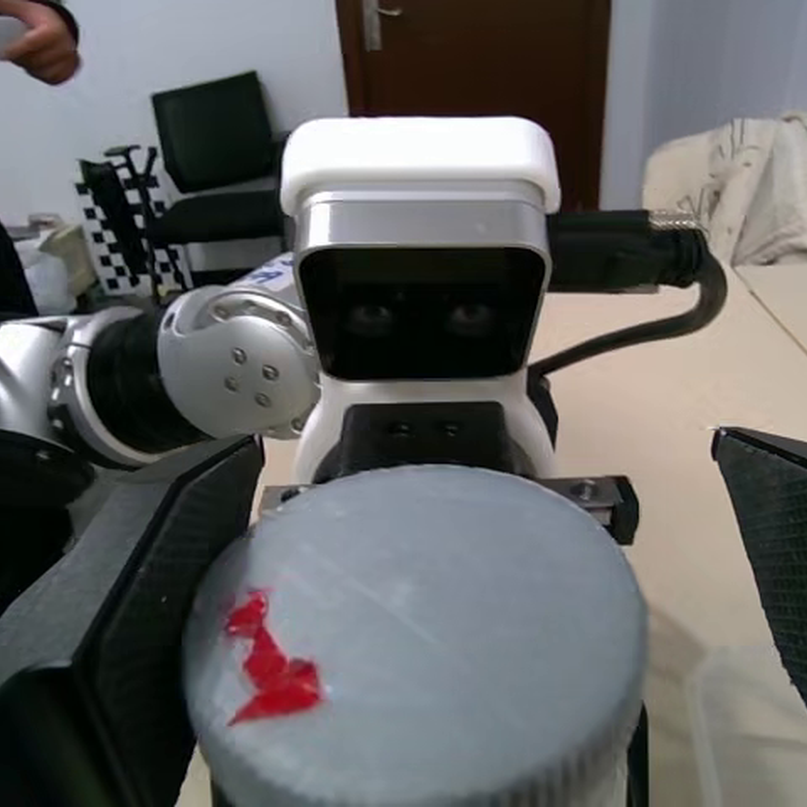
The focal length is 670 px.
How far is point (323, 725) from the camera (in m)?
0.061
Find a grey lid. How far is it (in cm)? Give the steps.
Pixel: (468, 612)
Edges: (187, 637), (644, 637)
Span in the image = 644 − 187 = 457 px
True span ≈ 4.7 cm
Distance = focal length × true span / span in the image = 670 × 4.7 / 457 = 6.9 cm
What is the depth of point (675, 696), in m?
0.281
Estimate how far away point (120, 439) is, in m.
0.261
